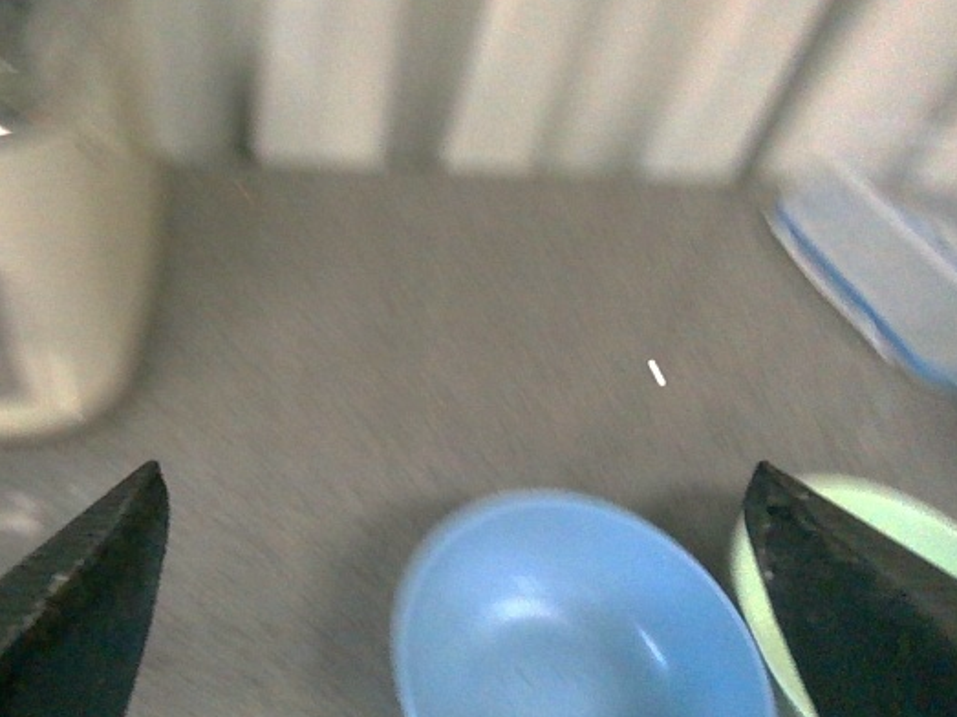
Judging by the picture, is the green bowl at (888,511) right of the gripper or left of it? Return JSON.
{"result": "right"}
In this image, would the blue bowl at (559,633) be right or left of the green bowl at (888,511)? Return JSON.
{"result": "left"}
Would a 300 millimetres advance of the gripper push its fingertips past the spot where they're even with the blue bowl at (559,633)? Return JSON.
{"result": true}
